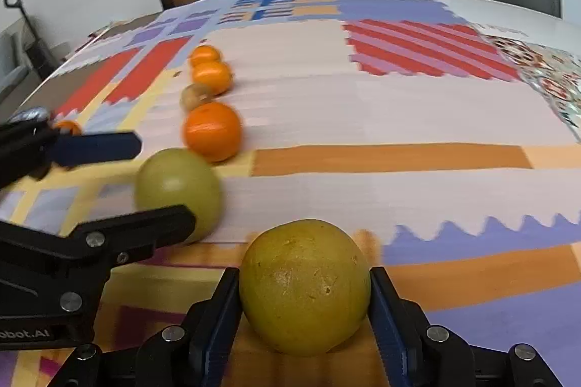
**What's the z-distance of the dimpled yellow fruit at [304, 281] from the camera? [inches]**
about 3.7 in

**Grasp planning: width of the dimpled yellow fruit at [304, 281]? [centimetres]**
about 4.6 cm

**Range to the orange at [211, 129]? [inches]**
about 7.0 in

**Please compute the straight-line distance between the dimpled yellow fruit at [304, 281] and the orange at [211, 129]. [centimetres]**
about 11.9 cm

